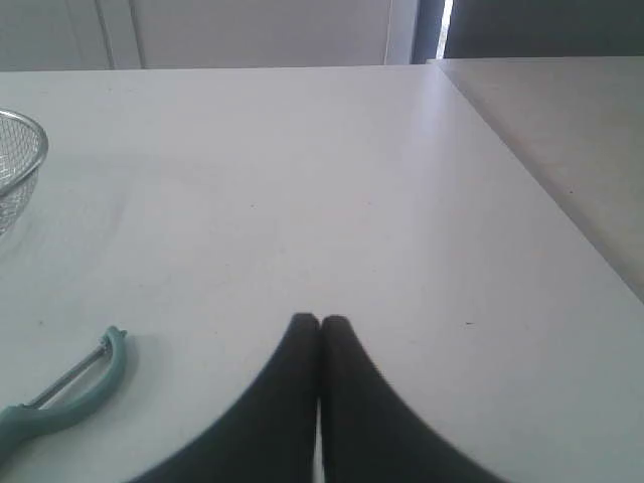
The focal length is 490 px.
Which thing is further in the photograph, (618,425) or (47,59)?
(47,59)

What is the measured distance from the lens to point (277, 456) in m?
0.064

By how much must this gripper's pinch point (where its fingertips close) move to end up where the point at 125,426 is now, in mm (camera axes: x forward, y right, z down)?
(140, -103, 74)

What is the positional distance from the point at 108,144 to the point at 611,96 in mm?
587

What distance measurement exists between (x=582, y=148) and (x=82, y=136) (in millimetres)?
514

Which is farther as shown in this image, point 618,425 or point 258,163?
point 258,163

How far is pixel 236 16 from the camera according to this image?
774 millimetres

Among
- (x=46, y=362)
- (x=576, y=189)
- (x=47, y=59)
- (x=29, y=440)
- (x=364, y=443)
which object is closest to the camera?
(x=364, y=443)

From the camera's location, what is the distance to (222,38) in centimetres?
78.9

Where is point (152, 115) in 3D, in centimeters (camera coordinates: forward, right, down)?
(55.4, -18.7, -11.7)

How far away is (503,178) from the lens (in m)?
0.454

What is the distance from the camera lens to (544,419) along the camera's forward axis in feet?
0.867

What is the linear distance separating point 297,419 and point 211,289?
0.276 meters

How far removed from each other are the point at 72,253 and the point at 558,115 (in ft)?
1.714

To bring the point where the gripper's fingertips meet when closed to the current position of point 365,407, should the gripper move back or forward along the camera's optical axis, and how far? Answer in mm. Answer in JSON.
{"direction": "back", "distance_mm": 45}

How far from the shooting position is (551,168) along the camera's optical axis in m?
0.483

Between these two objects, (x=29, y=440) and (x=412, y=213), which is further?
(x=412, y=213)

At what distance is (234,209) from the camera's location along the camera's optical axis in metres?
0.414

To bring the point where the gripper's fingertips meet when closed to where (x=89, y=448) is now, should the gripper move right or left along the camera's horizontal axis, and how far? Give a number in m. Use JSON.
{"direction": "left", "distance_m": 0.118}

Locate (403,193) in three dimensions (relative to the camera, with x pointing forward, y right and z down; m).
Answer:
(0.434, 0.072, -0.023)

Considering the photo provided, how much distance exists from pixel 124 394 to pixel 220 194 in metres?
0.198

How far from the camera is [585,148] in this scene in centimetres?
51.5

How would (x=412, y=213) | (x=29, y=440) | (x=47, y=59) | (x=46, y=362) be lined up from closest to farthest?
(x=29, y=440), (x=46, y=362), (x=412, y=213), (x=47, y=59)

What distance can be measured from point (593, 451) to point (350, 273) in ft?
0.567

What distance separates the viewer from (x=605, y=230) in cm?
40.5

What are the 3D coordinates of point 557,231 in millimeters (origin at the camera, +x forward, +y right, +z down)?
(391, 186, 9)

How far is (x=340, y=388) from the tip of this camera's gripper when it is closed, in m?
0.039
